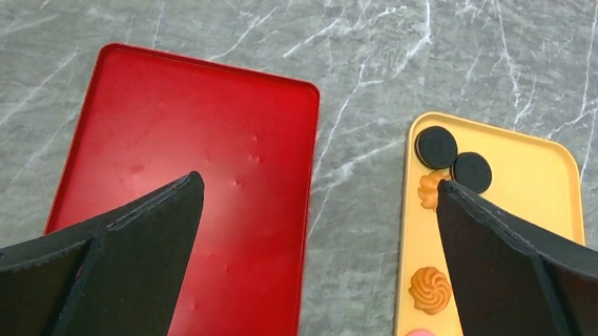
As seen from the camera, a string stretched from the orange flower cookie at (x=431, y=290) to the gripper would run in which direction, left or right? left
If a pan meant to centre the orange flower cookie went the wrong way, which edge of the view would the orange flower cookie drift toward, right or left? right
